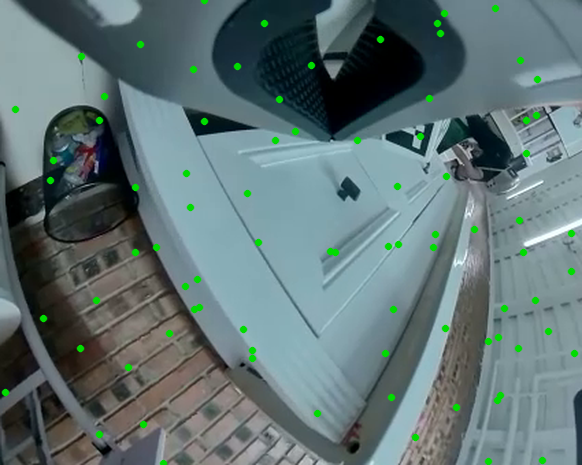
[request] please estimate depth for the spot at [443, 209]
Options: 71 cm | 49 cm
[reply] 49 cm
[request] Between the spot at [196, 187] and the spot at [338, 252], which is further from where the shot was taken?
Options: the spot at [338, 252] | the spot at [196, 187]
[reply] the spot at [338, 252]
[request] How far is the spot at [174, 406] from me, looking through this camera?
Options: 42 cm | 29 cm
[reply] 42 cm
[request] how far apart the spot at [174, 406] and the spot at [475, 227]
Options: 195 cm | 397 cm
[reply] 397 cm
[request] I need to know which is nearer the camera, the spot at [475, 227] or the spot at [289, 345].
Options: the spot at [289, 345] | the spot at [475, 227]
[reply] the spot at [289, 345]
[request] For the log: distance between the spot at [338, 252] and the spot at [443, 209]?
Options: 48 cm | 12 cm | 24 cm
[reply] 48 cm
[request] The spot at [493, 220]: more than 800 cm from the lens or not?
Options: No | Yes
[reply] No
